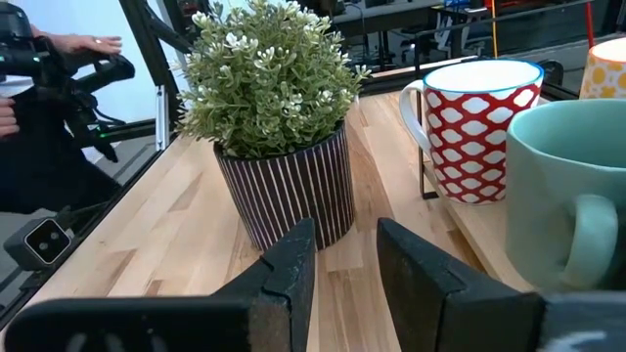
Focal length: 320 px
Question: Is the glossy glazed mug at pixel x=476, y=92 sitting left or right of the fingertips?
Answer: right

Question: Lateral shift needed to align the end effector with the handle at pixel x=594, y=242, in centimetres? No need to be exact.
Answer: right 12 centimetres

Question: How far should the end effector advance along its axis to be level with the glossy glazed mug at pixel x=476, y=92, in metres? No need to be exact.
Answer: approximately 0.13 metres

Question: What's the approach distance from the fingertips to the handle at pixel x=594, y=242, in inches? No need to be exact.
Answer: approximately 1 inch

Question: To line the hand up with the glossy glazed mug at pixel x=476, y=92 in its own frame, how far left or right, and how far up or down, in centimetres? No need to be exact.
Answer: right 10 centimetres / up 3 centimetres

